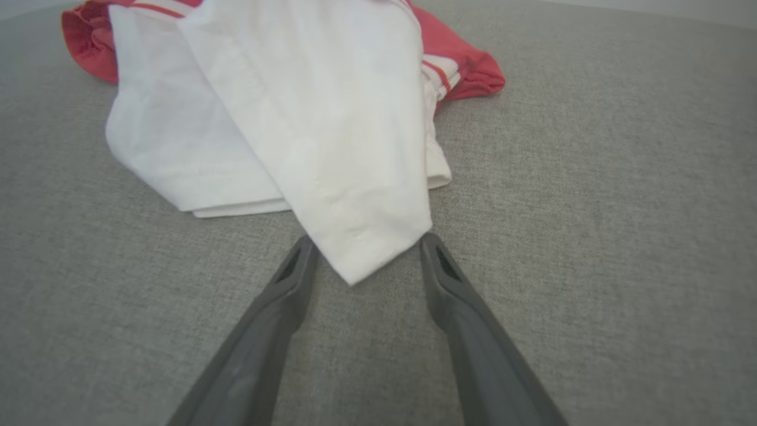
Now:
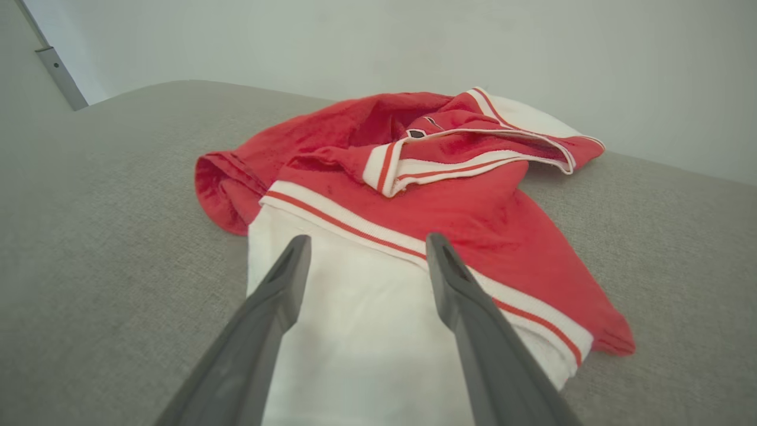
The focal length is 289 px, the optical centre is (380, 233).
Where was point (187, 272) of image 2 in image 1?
[76, 123]
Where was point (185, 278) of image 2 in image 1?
[75, 128]
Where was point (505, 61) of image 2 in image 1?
out of view
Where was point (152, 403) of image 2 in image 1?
[61, 218]
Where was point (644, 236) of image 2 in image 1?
[515, 31]
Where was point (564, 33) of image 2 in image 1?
out of view
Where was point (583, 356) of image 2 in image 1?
[447, 85]
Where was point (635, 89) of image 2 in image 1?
out of view
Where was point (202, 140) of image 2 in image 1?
hidden
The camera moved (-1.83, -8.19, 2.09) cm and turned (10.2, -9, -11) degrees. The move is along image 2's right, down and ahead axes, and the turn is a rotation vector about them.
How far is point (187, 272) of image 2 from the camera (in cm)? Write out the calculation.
Same point in image 1: (76, 123)
Lens distortion: too large to triangulate
Depth ≈ 16.5 cm
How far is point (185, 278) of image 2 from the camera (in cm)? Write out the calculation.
Same point in image 1: (75, 128)
Lens distortion: too large to triangulate
Depth ≈ 16.3 cm
